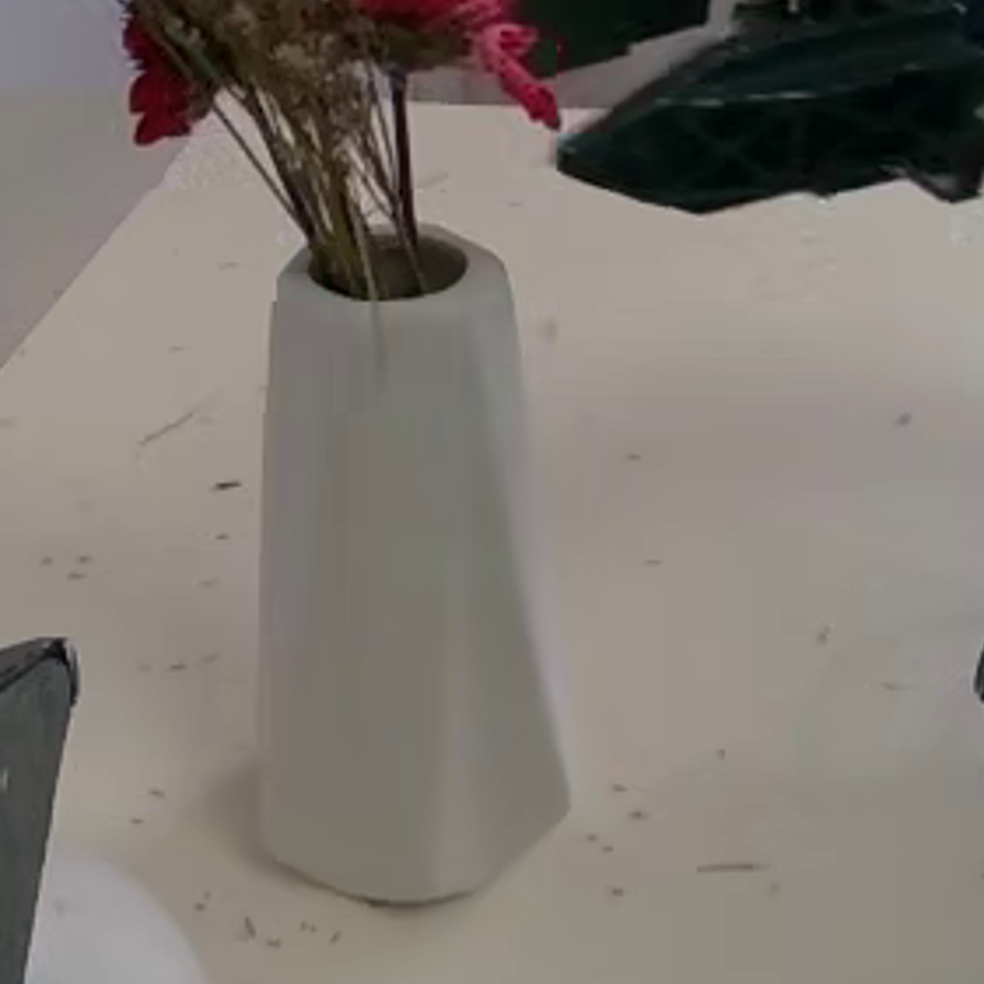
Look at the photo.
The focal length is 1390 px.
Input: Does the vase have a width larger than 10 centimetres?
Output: Nope.
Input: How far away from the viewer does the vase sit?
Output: Approximately 28 centimetres.
